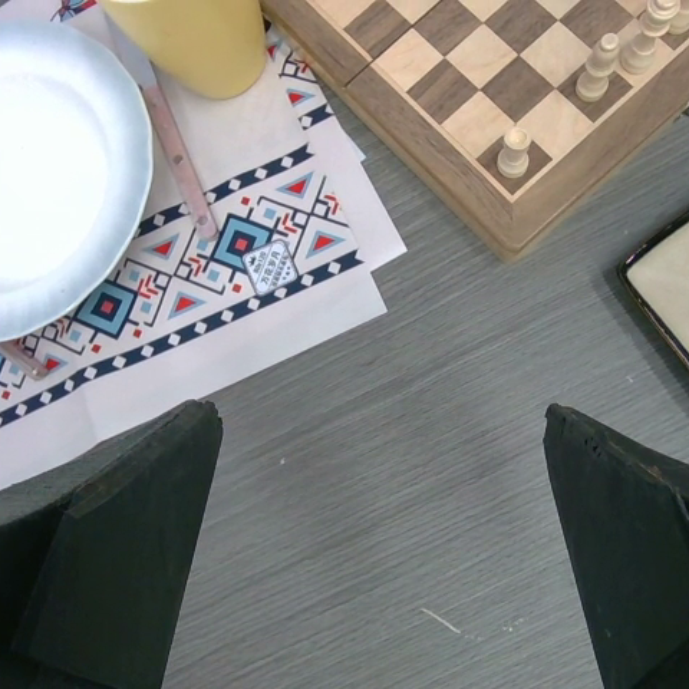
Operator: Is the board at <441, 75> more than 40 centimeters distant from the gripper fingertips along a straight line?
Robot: Nope
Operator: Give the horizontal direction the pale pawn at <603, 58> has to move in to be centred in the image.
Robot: Left
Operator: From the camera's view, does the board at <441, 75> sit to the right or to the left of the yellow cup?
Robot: Right
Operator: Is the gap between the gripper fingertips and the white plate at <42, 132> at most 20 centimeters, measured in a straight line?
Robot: Nope
